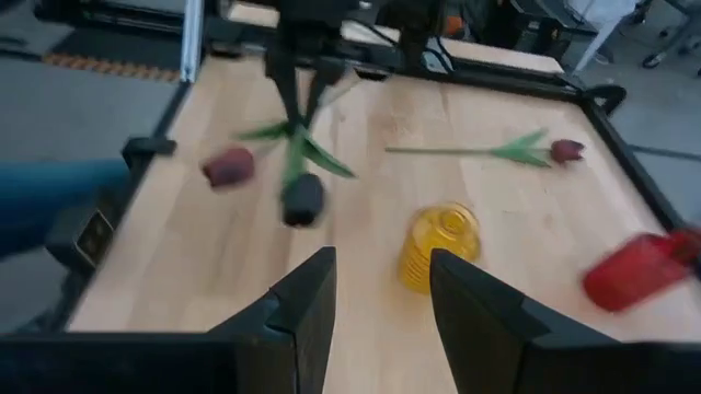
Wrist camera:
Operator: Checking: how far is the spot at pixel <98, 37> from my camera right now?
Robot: About 2.01 meters
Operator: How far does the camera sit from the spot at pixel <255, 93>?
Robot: About 0.56 meters
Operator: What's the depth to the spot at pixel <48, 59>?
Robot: About 1.81 meters
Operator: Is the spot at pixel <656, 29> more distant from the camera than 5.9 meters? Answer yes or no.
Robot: No
